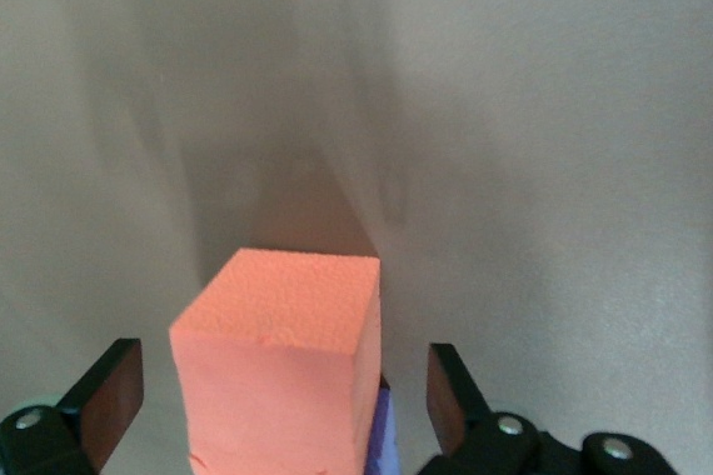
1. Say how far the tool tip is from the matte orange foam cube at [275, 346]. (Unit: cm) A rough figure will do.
3cm
